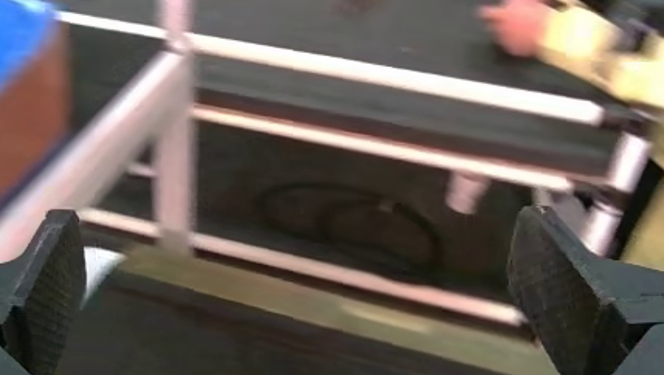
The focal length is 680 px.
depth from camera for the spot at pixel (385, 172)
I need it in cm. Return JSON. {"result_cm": 161.1}
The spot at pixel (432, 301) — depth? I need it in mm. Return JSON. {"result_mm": 1223}
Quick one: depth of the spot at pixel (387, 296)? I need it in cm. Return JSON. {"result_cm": 122.9}
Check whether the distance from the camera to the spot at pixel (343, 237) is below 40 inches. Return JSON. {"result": false}
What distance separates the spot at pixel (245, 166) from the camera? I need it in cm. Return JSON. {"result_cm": 154.7}
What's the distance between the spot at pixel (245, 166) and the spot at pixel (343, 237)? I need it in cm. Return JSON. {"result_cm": 31.3}
